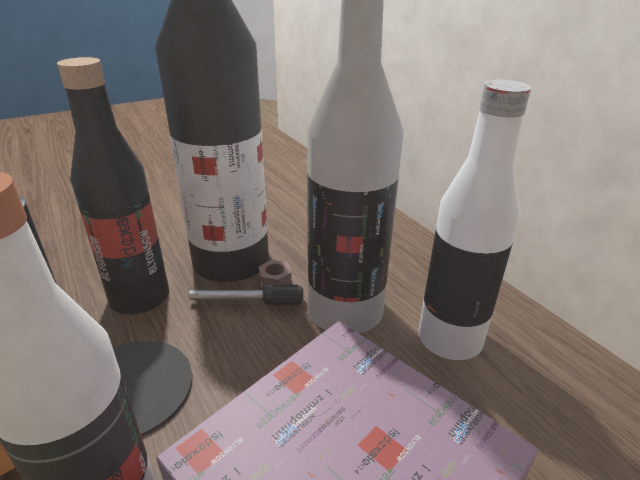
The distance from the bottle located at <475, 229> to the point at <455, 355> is 129 mm.
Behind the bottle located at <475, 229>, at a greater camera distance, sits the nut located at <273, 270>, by 166 mm.
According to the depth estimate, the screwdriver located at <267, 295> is 456 mm from the camera.
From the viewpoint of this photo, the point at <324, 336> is 368 mm away.
